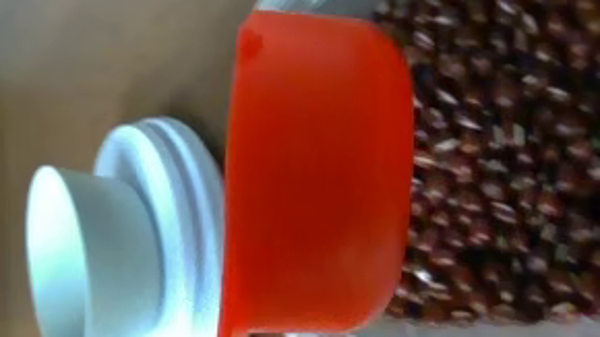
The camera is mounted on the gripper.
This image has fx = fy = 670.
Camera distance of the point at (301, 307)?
9.7 centimeters
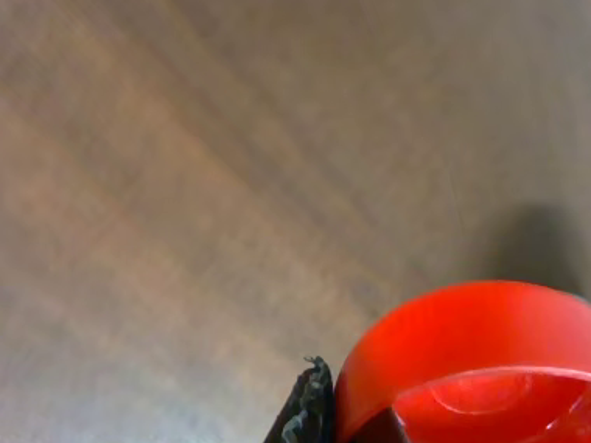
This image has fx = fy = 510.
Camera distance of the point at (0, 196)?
21.5 centimeters
